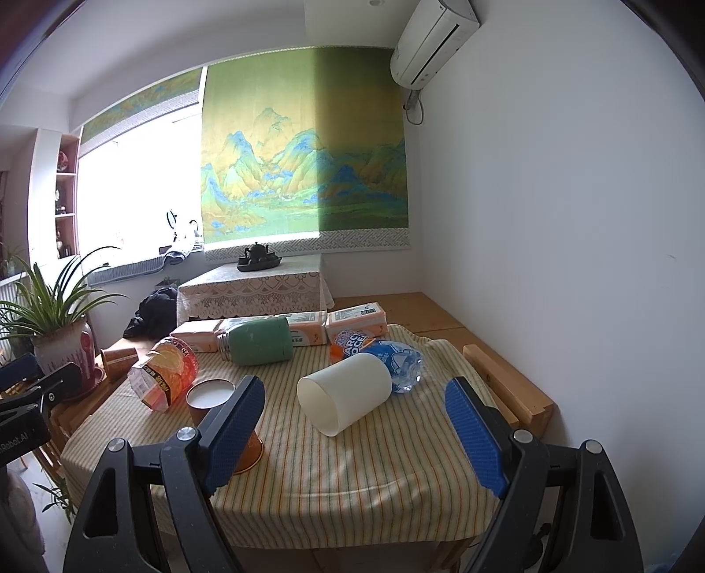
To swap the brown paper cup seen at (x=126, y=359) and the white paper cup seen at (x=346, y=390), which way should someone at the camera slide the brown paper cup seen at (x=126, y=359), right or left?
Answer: right
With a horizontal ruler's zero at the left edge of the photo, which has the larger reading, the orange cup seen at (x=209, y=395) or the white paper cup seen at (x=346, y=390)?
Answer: the white paper cup
